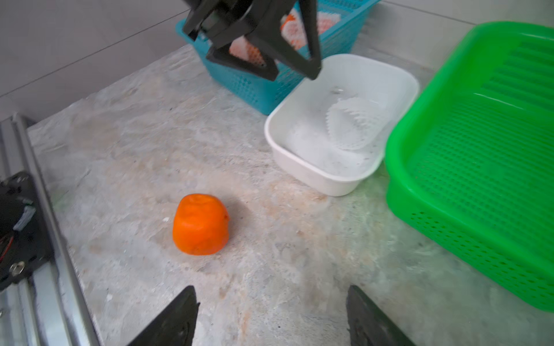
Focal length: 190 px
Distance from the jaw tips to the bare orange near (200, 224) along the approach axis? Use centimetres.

11.6 centimetres

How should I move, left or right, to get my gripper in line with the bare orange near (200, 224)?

Left

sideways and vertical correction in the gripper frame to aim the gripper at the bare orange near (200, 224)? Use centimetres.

Left 8.0 centimetres / down 5.0 centimetres

